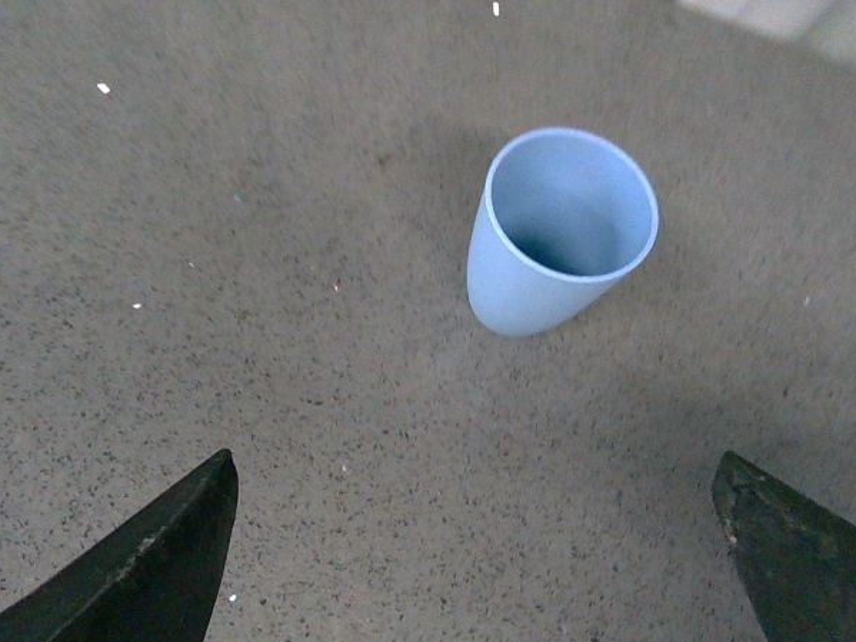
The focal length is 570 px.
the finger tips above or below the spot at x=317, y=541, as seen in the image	Above.
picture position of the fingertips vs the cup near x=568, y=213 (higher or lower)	Lower.
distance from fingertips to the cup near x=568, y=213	23.4 centimetres.
